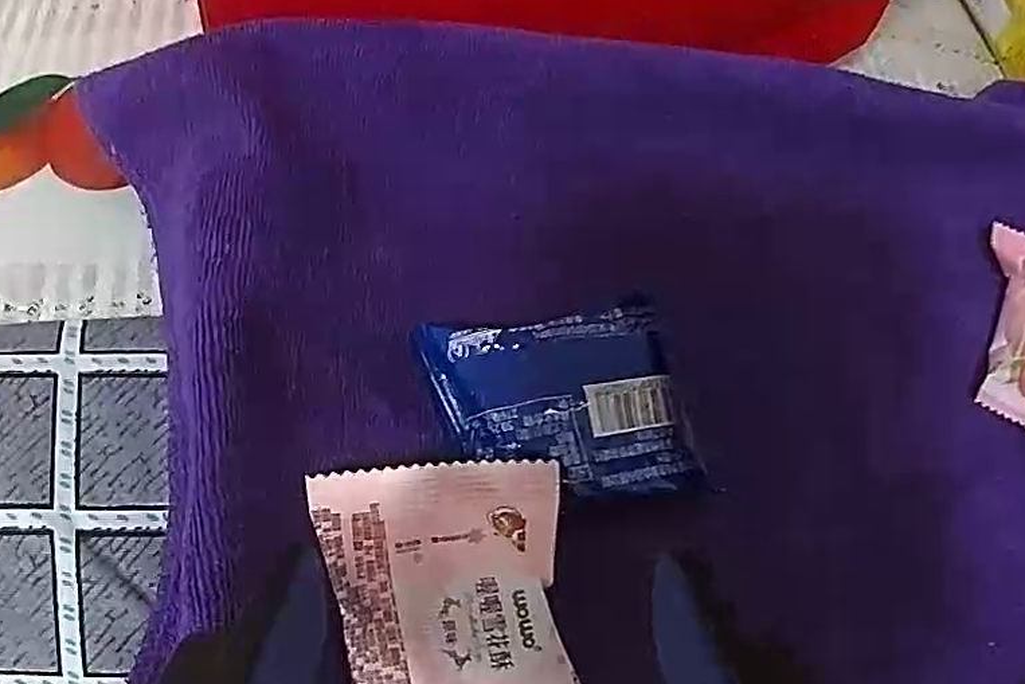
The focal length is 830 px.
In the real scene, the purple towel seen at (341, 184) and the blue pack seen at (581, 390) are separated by 0.08 m, point to point.
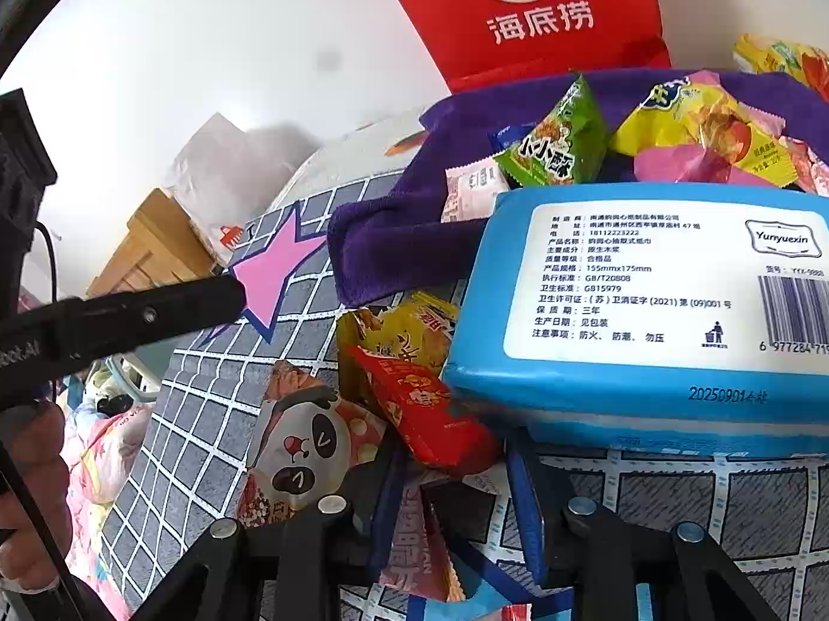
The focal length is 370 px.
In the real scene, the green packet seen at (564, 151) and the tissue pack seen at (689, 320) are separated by 0.14 m, point to point.
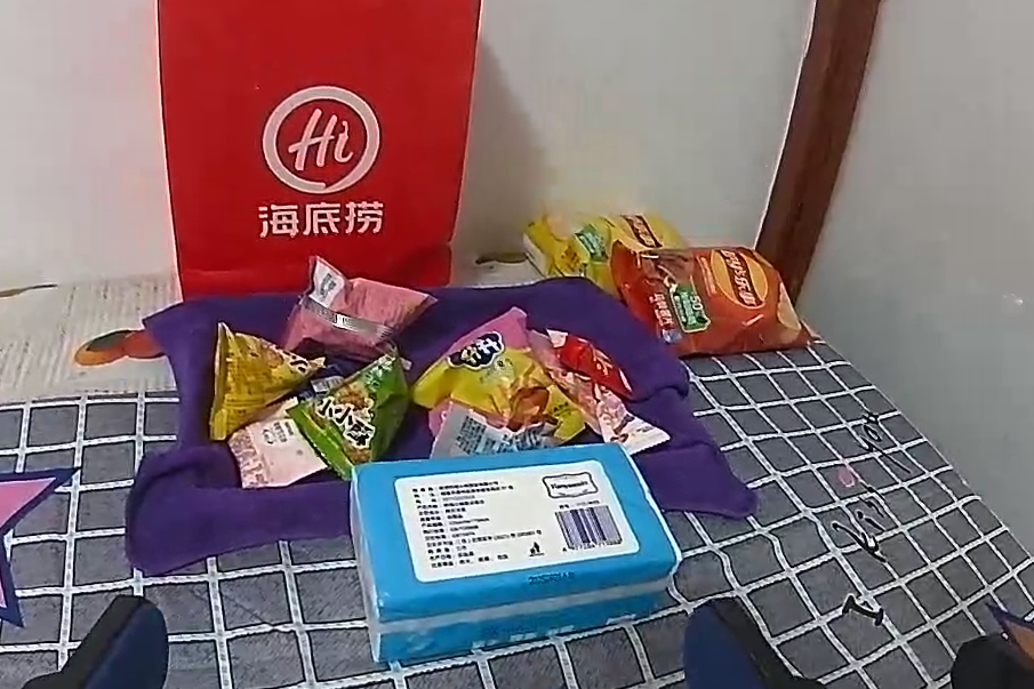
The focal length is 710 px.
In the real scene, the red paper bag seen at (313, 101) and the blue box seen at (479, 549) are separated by 0.33 m, point to point.
